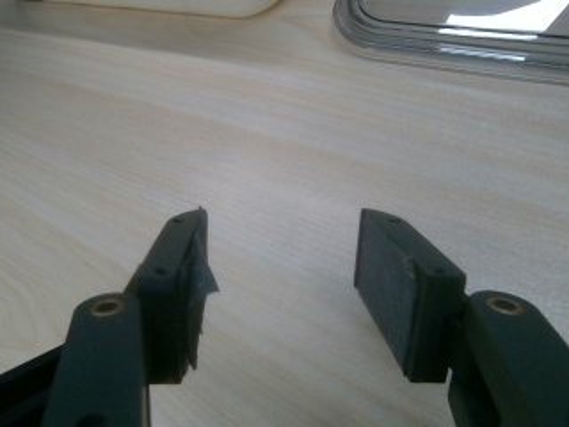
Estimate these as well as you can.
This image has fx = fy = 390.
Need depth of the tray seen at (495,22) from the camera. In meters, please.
0.166 m.
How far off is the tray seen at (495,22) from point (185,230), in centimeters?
15.6 cm.
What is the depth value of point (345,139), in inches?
6.4 in.
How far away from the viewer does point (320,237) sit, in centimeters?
14.8 cm.
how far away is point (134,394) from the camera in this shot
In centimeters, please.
4.8 cm.
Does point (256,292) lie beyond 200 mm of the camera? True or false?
False.
